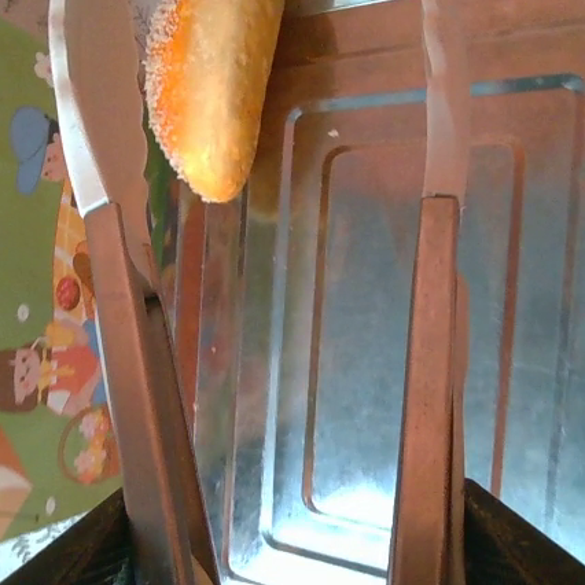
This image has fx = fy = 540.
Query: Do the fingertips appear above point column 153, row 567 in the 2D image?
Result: yes
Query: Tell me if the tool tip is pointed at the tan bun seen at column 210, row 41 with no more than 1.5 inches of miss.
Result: no
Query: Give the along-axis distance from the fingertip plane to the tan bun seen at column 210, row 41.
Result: about 17.6 centimeters
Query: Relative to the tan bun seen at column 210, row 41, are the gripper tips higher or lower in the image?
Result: lower
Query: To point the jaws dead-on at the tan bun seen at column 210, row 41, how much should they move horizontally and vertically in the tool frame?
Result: 3.3 centimeters to the left and 7.9 centimeters up
